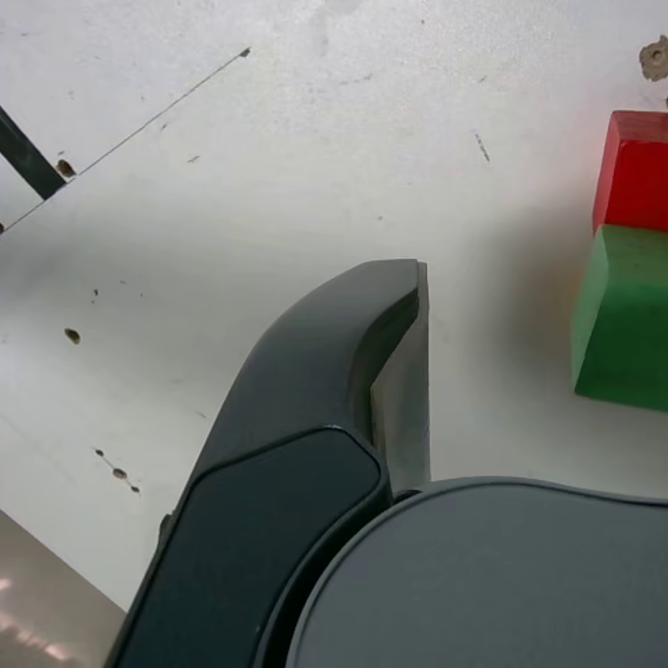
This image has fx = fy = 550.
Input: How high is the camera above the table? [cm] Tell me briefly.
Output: The camera is at 21 centimetres.
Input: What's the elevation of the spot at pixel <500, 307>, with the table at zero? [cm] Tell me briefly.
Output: Its height is 0 centimetres.
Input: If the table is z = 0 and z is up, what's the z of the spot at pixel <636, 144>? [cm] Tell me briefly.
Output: It's 4 centimetres up.
